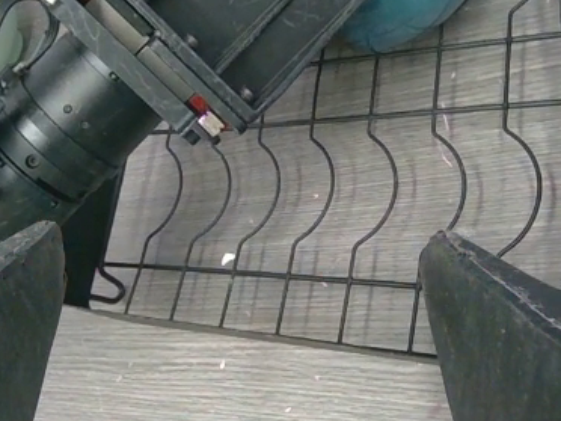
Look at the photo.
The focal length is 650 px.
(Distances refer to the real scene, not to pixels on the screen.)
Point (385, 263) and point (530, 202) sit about eight centimetres from each other.
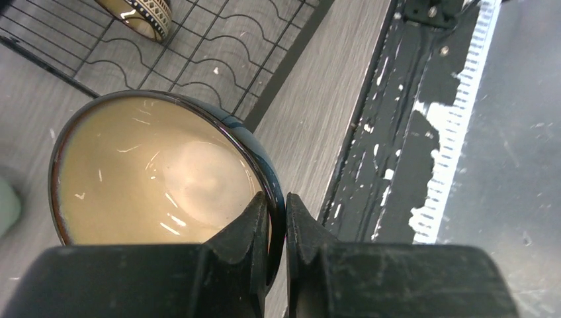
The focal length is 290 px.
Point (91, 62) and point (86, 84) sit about three centimetres from each other.
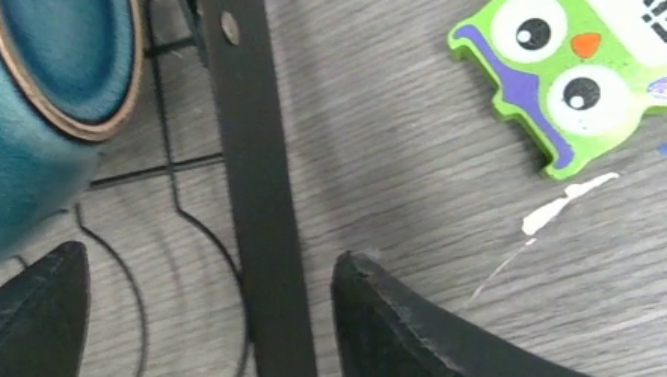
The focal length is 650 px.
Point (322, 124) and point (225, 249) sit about five centimetres from each other.
